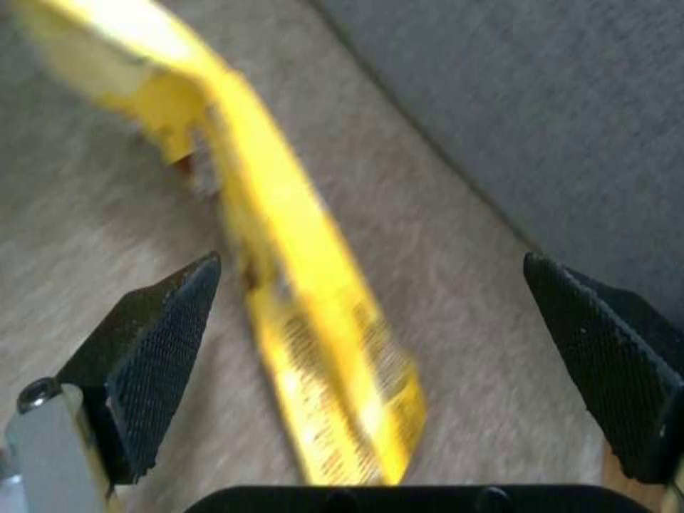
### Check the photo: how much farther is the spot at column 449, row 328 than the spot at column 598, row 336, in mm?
117 mm.

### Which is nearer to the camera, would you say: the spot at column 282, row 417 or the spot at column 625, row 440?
The spot at column 625, row 440.

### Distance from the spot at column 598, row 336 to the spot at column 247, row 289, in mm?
130 mm.

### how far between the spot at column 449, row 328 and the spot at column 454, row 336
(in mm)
4 mm.

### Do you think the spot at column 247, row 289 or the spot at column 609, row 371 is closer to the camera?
The spot at column 609, row 371.

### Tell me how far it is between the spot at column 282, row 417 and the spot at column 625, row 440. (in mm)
120 mm.

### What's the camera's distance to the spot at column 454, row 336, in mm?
203 mm.

